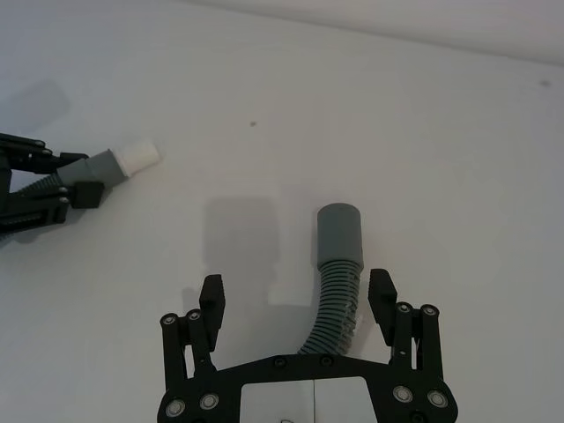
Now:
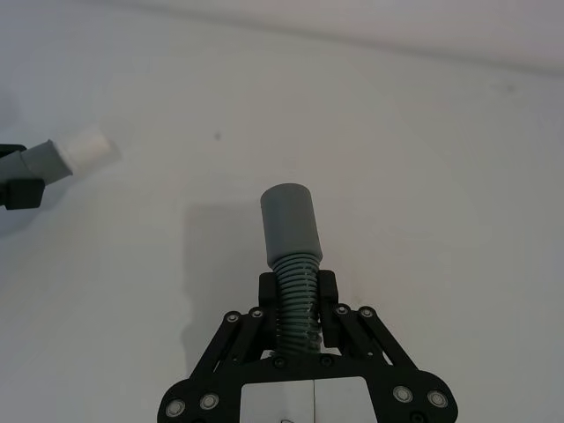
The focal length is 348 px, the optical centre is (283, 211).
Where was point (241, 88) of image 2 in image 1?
[276, 108]
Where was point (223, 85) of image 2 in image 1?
[260, 105]
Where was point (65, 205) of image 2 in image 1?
[119, 207]
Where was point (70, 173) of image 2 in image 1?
[126, 178]
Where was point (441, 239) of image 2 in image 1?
[457, 251]
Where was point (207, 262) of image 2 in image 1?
[242, 262]
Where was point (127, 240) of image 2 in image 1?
[172, 239]
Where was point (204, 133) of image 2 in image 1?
[241, 147]
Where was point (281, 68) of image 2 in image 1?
[313, 91]
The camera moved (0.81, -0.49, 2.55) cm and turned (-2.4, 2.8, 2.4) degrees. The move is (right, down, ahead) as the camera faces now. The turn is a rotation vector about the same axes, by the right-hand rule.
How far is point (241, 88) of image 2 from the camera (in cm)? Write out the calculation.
Same point in image 1: (276, 108)
Lens distortion: small
Without the rotation = (276, 108) rotated by (2.4, -2.8, -2.4) degrees = (254, 92)
Shift in x = 254 - 241 = 13 px
Pixels from centre = 254 - 283 = -29 px
Depth = (focal length × move right - pixels from centre × move ahead) / shift = (348 × 0.81 - (-29) × 2.55) / 13 = (281.88 - (-73.95)) / 13 = 355.83 / 13 = 27.4 cm
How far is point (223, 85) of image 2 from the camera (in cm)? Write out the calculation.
Same point in image 1: (260, 105)
Lens distortion: small
Without the rotation = (260, 105) rotated by (2.4, -2.8, -2.4) degrees = (238, 90)
Shift in x = 238 - 223 = 15 px
Pixels from centre = 238 - 283 = -45 px
Depth = (focal length × move right - pixels from centre × move ahead) / shift = (348 × 0.81 - (-45) × 2.55) / 15 = (281.88 - (-114.75)) / 15 = 396.63 / 15 = 26.4 cm
